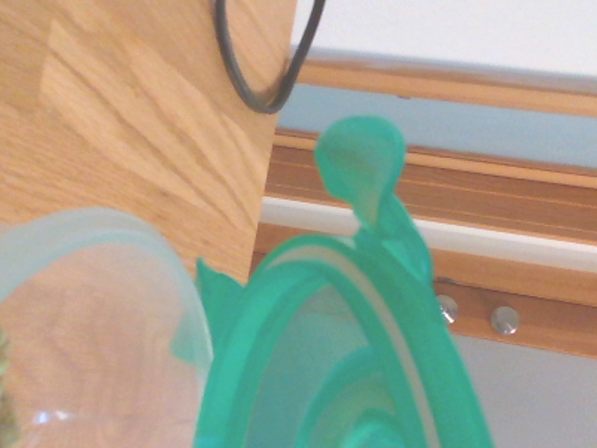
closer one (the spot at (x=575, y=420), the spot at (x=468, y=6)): the spot at (x=468, y=6)
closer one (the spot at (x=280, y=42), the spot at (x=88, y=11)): the spot at (x=88, y=11)
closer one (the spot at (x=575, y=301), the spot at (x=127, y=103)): the spot at (x=127, y=103)
